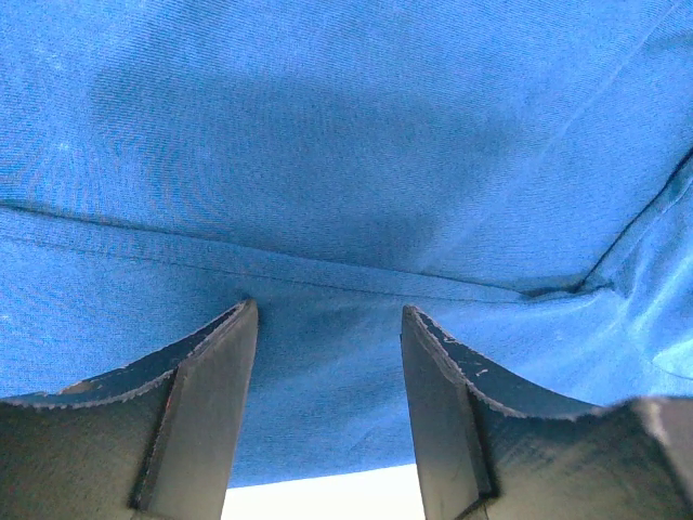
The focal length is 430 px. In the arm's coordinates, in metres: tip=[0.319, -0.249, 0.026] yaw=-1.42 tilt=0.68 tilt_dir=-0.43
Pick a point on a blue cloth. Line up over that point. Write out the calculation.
Blue cloth: pixel (338, 163)
Going straight down, the gripper lands at: (317, 301)
Offset right in the image ~ 0.009 m
Offset up in the image ~ 0.050 m
Image right, in the arm's axes = (cos(yaw), sin(yaw)) = (cos(-1.42), sin(-1.42)) = (0.150, -0.989)
Image up, in the arm's axes = (-sin(yaw), cos(yaw)) = (0.989, 0.150)
Move = offset right * image right + offset up * image up = 0.009 * (0.150, -0.989) + 0.050 * (0.989, 0.150) = (0.051, -0.001) m
Goal = tip + move = (0.319, -0.249) + (0.051, -0.001) = (0.370, -0.250) m
Distance to move = sqrt(0.051**2 + (-0.001)**2) = 0.051 m
Lined up already (within 0.02 m)? 0.051 >= 0.02, so no
